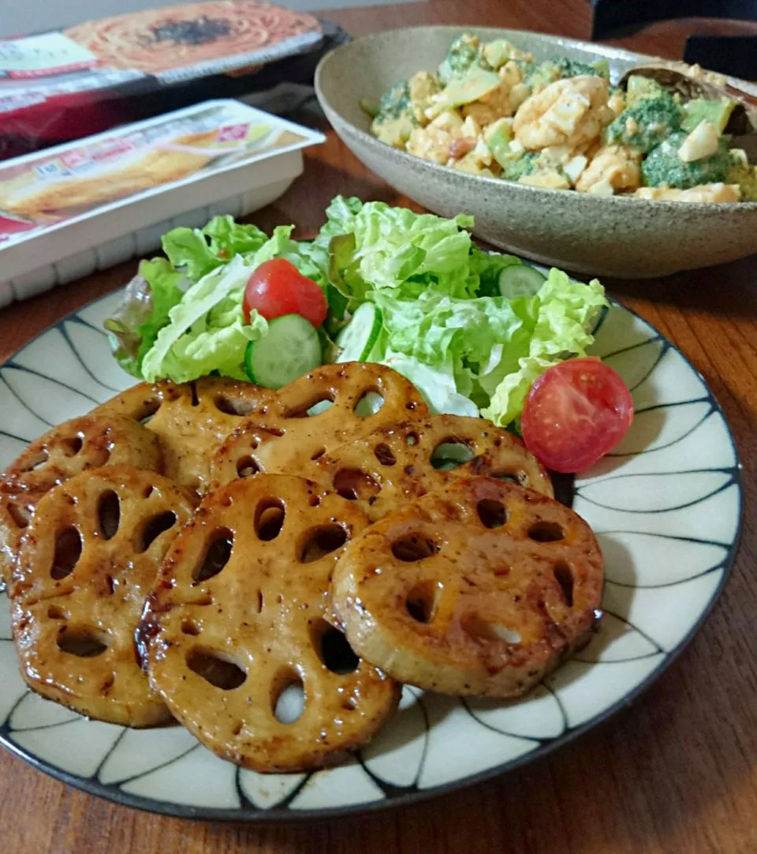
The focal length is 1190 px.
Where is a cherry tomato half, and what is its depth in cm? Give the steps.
Position in the image: (576, 414)
Edges: (538, 458), (613, 371)
Size in pixels = sqrt((613 - 538)**2 + (458 - 371)**2) = 115 px
Real size ~ 3.3 cm
Depth = focal length * real size / size in pixels = 1190 * 3.3 / 115 = 34.1 cm
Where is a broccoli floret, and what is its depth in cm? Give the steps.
Position in the image: (681, 170)
Edges: (641, 166), (730, 165)
Size in pixels = sqrt((730 - 641)**2 + (166 - 165)**2) = 89 px
Real size ~ 3.2 cm
Depth = focal length * real size / size in pixels = 1190 * 3.2 / 89 = 42.8 cm
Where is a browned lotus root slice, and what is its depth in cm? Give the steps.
Position in the image: (261, 628)
Edges: (238, 480), (284, 769)
Size in pixels = sqrt((284 - 238)**2 + (769 - 480)**2) = 293 px
Real size ~ 7.2 cm
Depth = focal length * real size / size in pixels = 1190 * 7.2 / 293 = 29.2 cm
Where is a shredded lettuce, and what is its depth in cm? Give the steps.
Position in the image: (355, 271)
Edges: (130, 289), (594, 323)
Size in pixels = sqrt((594 - 130)**2 + (323 - 289)**2) = 465 px
Real size ~ 15.4 cm
Depth = focal length * real size / size in pixels = 1190 * 15.4 / 465 = 39.4 cm
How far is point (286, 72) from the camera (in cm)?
58.6
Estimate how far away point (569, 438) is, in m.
0.338
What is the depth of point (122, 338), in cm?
39.2
